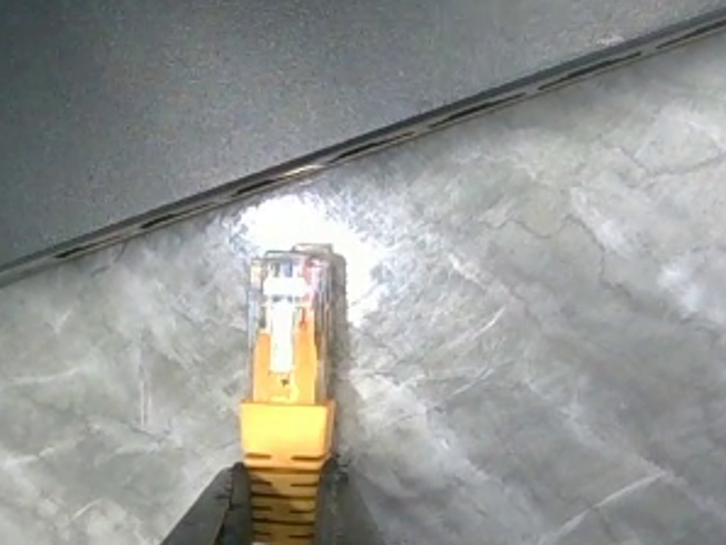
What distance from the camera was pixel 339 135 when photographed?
11.6 centimetres

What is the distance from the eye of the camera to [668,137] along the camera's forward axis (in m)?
0.132

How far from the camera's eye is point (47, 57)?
12.5cm

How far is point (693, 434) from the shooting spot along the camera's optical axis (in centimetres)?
13.5

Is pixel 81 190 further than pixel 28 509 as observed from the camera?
No

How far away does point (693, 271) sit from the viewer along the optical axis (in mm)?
133

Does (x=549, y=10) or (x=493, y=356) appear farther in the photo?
(x=493, y=356)

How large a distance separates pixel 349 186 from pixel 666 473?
0.202 feet

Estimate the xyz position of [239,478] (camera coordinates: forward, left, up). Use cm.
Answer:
(13.5, 1.8, -2.9)

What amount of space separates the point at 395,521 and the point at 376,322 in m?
0.032

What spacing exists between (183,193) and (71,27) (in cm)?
2.6

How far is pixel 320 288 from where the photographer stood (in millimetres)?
139

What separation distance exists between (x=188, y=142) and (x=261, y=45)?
1.5cm

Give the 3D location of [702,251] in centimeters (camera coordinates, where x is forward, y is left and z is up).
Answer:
(13.3, -4.6, 0.3)

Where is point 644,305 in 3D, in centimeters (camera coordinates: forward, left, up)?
(13.5, -3.9, -0.5)

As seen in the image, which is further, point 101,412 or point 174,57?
point 101,412

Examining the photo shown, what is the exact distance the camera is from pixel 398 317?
0.470 ft

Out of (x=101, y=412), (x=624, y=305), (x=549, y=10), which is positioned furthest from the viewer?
(x=101, y=412)

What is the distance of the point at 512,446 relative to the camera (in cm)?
14.1

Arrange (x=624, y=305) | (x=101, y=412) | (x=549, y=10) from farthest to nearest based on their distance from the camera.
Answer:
(x=101, y=412)
(x=624, y=305)
(x=549, y=10)

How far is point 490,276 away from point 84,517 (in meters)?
0.080

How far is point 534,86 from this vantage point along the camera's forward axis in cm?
11.8

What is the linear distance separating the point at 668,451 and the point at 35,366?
3.99 inches
